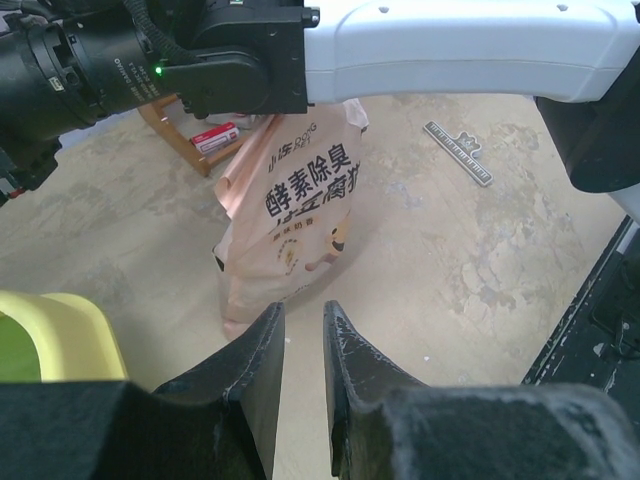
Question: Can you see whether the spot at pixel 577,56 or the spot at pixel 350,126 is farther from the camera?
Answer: It's the spot at pixel 350,126.

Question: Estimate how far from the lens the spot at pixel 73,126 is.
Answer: I'd say 23.6cm.

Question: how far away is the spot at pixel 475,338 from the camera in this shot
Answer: 47.3cm or so.

